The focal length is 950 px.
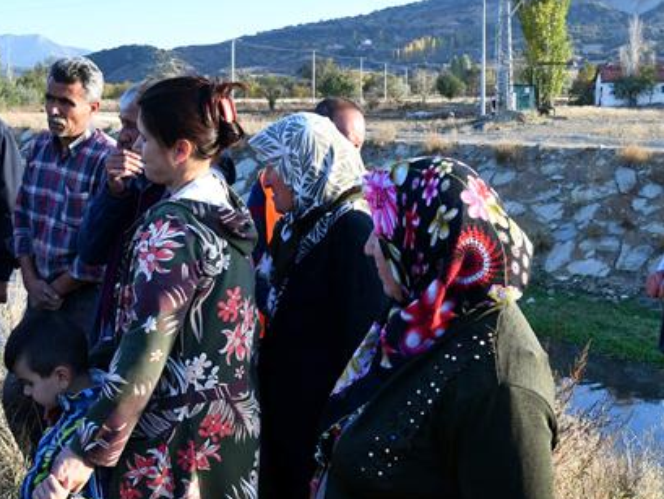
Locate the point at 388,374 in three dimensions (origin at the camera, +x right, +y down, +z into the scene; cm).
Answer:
(12, 27, 208)

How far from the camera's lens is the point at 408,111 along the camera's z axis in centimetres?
3748

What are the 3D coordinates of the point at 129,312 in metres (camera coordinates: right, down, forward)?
(-0.50, 0.16, 2.32)

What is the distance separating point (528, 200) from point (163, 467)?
13.9m

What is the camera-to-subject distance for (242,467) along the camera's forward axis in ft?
8.15

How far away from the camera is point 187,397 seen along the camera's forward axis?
2370 mm

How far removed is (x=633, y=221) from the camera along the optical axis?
46.2ft

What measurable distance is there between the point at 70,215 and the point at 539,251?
1112 centimetres

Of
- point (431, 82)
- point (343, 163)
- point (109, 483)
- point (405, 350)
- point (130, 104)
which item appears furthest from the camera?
point (431, 82)

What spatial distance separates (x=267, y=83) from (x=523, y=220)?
38834mm

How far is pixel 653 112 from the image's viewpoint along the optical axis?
32.8 metres

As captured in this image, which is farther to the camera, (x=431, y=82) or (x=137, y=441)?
(x=431, y=82)

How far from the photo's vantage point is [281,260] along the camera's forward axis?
9.65ft

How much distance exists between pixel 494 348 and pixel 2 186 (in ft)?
10.6

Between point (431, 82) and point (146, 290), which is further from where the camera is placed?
point (431, 82)

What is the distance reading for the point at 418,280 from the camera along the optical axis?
81.1 inches

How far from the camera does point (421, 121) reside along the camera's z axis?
30.9 m

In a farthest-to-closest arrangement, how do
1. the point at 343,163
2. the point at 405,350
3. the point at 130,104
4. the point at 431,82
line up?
the point at 431,82 > the point at 130,104 > the point at 343,163 > the point at 405,350

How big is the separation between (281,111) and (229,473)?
1337 inches

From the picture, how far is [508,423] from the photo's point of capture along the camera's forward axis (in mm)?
1865

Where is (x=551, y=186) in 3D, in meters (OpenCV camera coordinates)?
(3.50, -1.02, 15.70)

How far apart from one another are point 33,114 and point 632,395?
2797 centimetres
